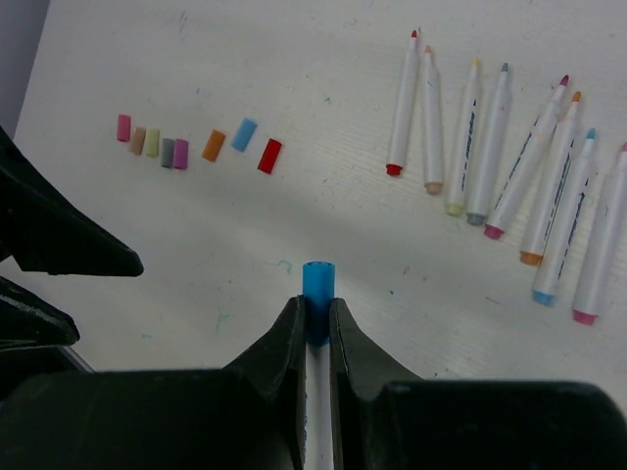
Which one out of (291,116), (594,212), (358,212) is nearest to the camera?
(594,212)

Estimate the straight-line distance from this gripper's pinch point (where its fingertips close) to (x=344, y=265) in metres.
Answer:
0.17

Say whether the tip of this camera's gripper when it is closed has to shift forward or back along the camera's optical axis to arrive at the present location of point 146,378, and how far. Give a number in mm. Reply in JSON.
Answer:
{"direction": "back", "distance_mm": 115}

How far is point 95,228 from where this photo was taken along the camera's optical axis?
185mm

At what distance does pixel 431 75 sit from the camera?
0.28 meters

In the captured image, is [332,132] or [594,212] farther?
[332,132]

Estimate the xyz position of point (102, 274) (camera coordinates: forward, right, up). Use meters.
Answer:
(0.197, -0.113, -0.017)

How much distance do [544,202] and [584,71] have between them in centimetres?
8.6

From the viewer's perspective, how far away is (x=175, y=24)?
42.6cm

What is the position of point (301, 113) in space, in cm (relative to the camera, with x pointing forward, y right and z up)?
(34.0, -1.8, 11.3)

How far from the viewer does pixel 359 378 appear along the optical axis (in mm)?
75

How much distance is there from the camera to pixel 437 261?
278 mm

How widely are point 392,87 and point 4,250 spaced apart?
275 millimetres

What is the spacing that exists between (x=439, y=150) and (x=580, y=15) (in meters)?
0.12

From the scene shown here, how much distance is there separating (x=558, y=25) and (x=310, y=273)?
24.7 centimetres

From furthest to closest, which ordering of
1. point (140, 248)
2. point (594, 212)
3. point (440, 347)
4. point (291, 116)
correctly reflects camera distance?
point (140, 248)
point (291, 116)
point (440, 347)
point (594, 212)

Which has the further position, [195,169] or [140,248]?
[140,248]

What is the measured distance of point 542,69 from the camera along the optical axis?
25.3cm

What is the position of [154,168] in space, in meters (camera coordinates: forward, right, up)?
(0.428, -0.186, 0.081)

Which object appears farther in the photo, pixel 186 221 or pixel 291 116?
pixel 186 221

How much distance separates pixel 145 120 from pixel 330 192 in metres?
0.26

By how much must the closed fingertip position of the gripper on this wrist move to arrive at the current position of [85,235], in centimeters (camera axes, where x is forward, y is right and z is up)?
(3.4, -11.2, 2.1)

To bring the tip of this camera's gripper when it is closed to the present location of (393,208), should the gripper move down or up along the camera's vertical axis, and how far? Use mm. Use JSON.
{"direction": "up", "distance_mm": 43}

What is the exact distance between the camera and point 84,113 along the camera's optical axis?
50.1 cm

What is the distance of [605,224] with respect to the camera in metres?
0.23

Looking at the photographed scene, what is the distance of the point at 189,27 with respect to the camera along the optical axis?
41.5 centimetres

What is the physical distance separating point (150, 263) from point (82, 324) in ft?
0.48
